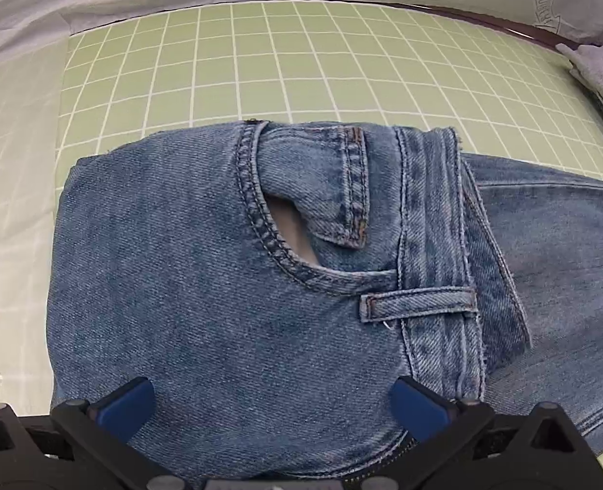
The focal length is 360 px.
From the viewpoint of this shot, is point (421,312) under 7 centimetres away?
No.
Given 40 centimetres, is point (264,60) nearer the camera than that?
Yes.
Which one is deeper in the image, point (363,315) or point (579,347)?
Point (579,347).
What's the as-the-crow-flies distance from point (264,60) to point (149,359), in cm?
27.8 centimetres.
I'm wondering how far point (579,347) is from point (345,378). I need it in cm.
18.5 centimetres.
